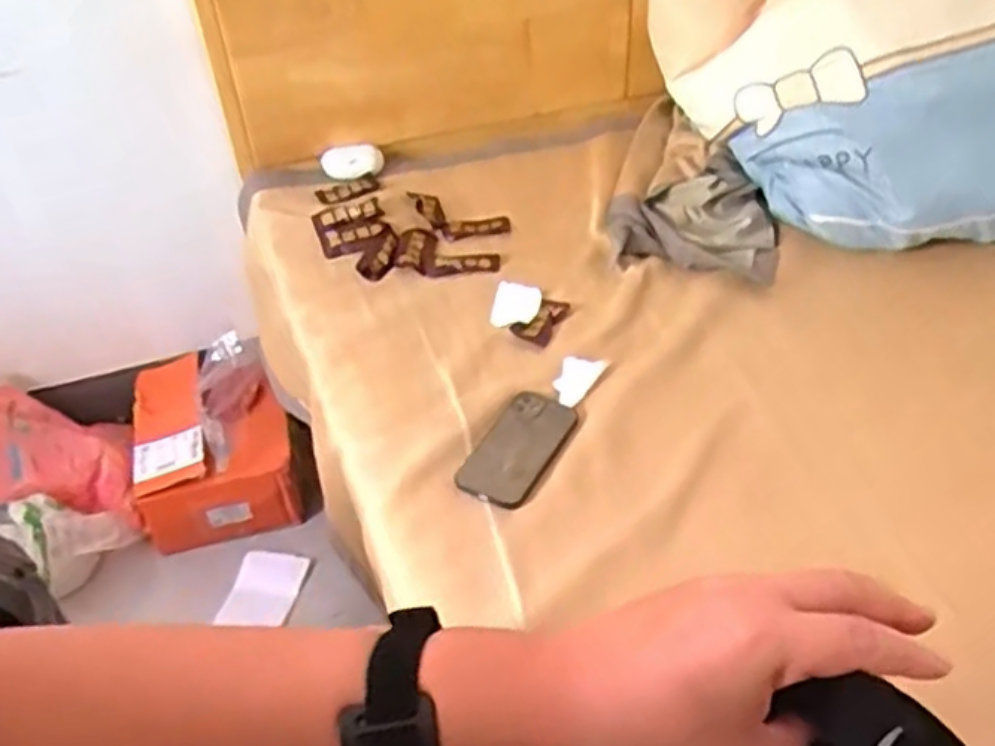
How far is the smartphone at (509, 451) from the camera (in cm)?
91.1
